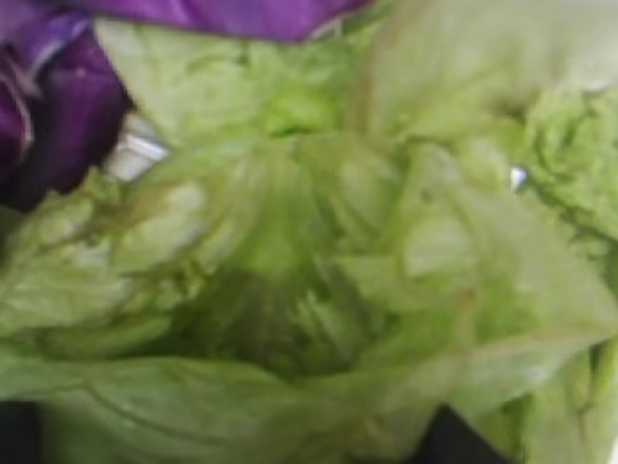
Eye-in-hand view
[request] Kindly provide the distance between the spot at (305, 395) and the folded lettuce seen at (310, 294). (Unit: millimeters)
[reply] About 23 mm.
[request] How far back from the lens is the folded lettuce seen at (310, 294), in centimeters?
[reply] About 13.2 cm.
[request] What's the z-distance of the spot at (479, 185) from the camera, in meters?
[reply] About 0.110 m.
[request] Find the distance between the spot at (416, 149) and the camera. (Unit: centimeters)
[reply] About 10.9 cm.
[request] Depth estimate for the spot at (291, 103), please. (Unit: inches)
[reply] About 4.9 in.
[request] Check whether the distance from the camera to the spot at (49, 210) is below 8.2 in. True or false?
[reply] True.
